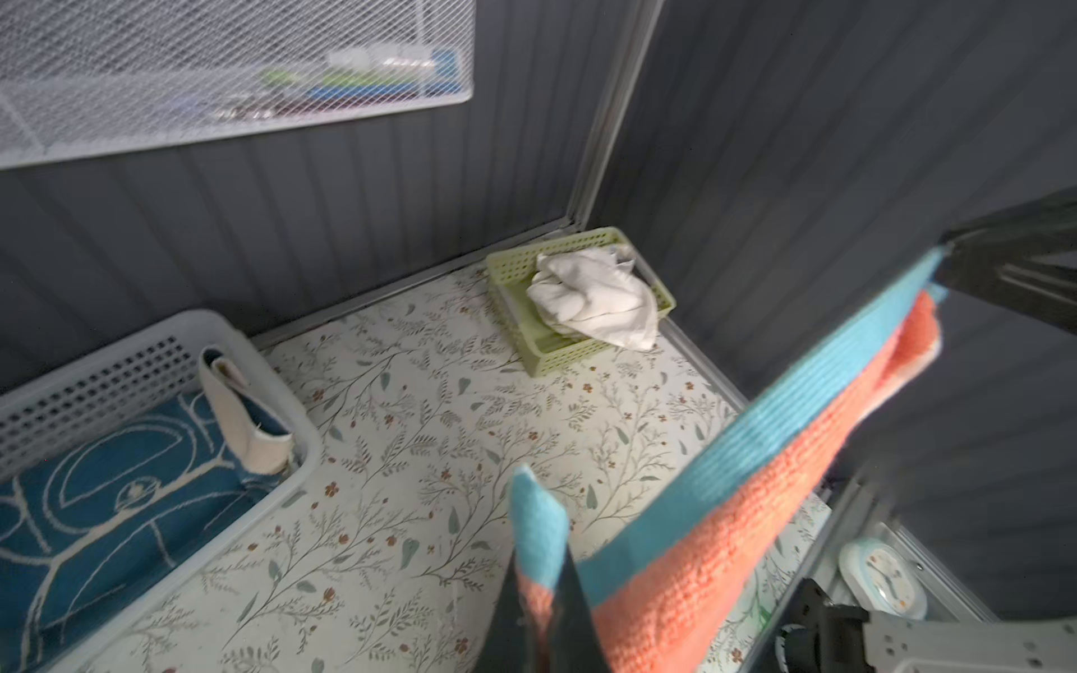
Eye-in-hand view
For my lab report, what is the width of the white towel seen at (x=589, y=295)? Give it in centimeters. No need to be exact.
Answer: About 23 cm across.
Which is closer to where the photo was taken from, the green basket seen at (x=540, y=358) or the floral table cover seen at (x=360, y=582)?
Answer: That's the floral table cover.
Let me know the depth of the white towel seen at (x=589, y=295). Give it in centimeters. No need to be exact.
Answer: It's about 60 cm away.
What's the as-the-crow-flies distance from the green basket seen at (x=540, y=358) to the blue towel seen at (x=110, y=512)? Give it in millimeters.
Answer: About 514 mm apart.
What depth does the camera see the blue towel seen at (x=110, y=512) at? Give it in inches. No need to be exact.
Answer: Approximately 16 in.
